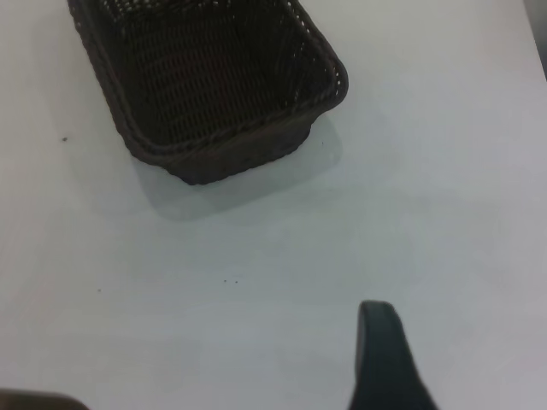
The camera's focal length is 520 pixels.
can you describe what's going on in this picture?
a dark woven container with nothing visible inside sits near the top left of a pale, whitish surface that has a few small specks on it. blurry dark shapes, probably parts of the gripper, poke in along the bottom edge. most of the rest of the surface is bare.
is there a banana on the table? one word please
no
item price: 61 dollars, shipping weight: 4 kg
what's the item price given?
61 dollars
Quick one: depth of point (372, 103)? Round it.
56 cm
Can you tell how far the basket at (214, 86) is from the camera? Round it.
56 cm
